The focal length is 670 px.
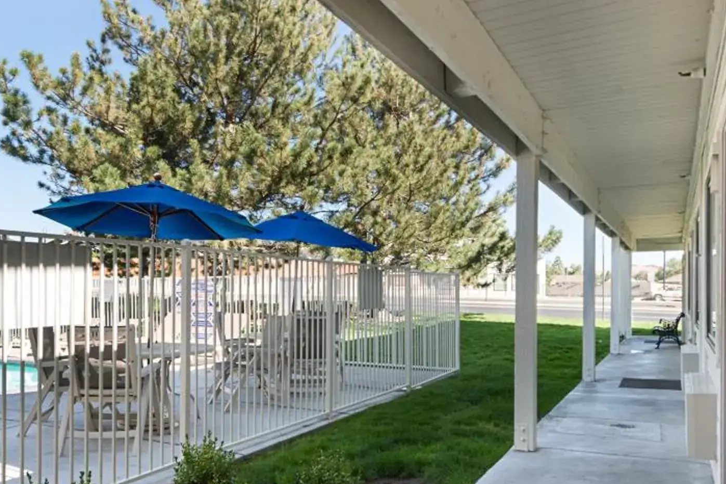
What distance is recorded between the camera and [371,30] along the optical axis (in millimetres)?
3114

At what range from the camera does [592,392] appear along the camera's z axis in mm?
8279

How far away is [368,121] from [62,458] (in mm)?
10601

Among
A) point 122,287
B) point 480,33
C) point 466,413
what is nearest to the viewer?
point 480,33

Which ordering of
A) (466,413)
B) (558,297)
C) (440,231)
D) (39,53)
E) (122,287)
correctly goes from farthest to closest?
(558,297) > (440,231) > (39,53) > (466,413) > (122,287)

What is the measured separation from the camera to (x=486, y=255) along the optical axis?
782 inches

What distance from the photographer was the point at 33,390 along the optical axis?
6567 mm

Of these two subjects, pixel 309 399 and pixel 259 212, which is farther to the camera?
pixel 259 212

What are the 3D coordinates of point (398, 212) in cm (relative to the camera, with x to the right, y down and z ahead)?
(79, -68, 1531)

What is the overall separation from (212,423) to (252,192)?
287 inches

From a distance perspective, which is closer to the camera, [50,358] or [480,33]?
[480,33]

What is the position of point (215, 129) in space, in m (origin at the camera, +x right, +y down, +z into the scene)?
(-2.74, -2.08, 12.31)

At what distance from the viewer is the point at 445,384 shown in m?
8.93

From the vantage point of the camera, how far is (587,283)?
353 inches

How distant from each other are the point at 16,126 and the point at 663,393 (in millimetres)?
11439

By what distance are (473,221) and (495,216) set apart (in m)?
1.29

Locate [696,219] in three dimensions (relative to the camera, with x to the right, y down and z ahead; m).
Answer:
(4.02, -0.26, 8.17)

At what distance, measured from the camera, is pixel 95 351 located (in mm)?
4733

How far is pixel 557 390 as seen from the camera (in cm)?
855

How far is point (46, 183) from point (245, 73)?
4.37m

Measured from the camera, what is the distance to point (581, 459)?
5.12 metres

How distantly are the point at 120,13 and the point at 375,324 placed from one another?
8321mm

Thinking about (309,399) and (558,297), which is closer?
(309,399)
